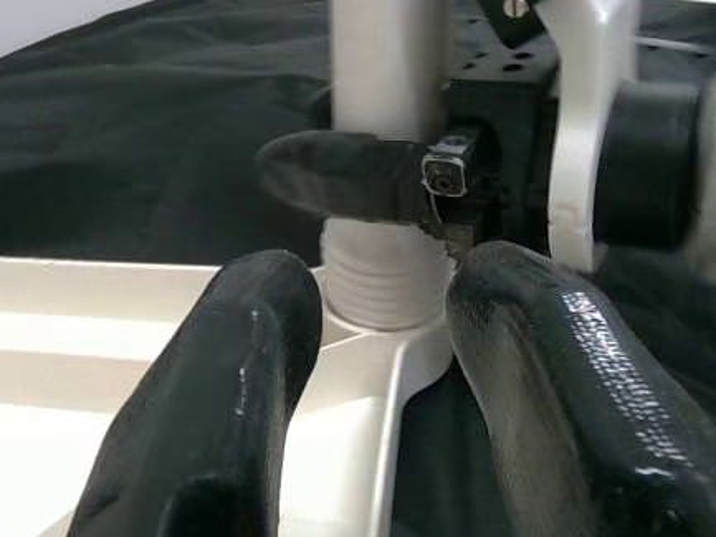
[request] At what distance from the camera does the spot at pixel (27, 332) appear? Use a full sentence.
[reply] The image puts the spot at pixel (27, 332) at a depth of 27.7cm.
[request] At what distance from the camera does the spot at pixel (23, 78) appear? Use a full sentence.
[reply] The image puts the spot at pixel (23, 78) at a depth of 48.7cm.
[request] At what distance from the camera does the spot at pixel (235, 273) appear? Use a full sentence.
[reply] The image puts the spot at pixel (235, 273) at a depth of 8.7cm.
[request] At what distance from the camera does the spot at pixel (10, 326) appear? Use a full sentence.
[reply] The image puts the spot at pixel (10, 326) at a depth of 28.0cm.
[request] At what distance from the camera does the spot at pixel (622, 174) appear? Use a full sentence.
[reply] The image puts the spot at pixel (622, 174) at a depth of 17.4cm.
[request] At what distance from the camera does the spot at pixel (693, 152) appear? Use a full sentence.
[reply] The image puts the spot at pixel (693, 152) at a depth of 17.0cm.
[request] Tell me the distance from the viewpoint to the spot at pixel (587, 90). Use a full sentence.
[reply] The spot at pixel (587, 90) appears at a camera distance of 16.8cm.
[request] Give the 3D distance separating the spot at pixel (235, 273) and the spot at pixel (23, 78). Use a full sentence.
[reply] The distance of the spot at pixel (235, 273) from the spot at pixel (23, 78) is about 48.5cm.
